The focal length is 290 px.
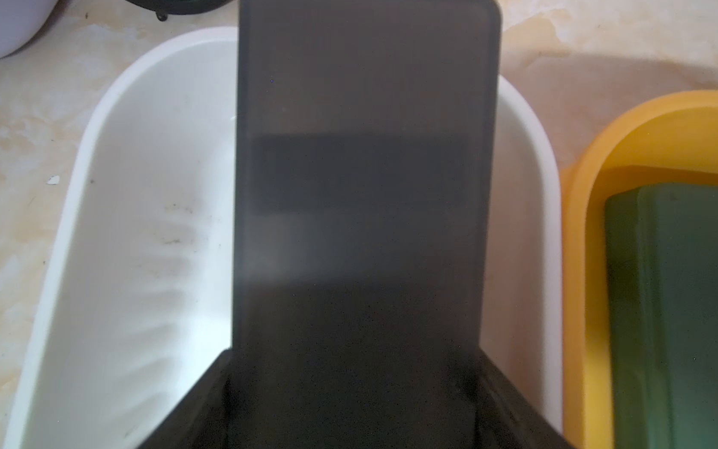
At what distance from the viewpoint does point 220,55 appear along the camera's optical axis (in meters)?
0.11

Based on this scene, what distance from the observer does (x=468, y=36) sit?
0.08 meters

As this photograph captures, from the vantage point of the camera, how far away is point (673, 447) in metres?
0.12

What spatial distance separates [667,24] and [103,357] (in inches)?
13.13

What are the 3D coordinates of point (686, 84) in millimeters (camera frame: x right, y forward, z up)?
(190, 170, 76)

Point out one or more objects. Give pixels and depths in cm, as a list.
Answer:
- black pencil case (367,154): 7.5 cm
- dark green pencil case (686,311): 12.9 cm

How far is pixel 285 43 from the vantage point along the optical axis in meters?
0.07

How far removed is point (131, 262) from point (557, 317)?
0.16 metres

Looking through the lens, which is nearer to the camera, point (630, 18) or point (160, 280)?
point (160, 280)

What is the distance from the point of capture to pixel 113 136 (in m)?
0.10

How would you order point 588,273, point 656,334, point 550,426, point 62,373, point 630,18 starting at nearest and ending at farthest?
point 550,426 → point 62,373 → point 656,334 → point 588,273 → point 630,18

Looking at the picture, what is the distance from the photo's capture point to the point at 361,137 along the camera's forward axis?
75mm

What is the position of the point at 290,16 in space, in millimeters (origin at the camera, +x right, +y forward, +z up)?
(-18, 72, 51)

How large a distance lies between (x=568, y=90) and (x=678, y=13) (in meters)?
0.08

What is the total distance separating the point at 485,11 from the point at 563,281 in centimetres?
7.8

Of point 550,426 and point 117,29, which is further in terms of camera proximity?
point 117,29

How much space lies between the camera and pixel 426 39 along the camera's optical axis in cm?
7.6

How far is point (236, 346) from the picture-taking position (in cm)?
7.5
